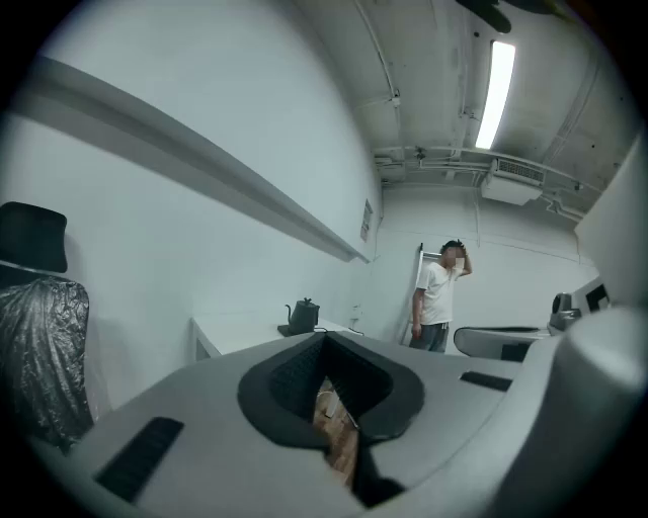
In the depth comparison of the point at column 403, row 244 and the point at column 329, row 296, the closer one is the point at column 329, row 296.
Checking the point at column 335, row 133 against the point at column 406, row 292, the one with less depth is the point at column 335, row 133.
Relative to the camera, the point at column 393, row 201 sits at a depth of 271 centimetres.
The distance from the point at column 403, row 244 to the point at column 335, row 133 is 207 centimetres.
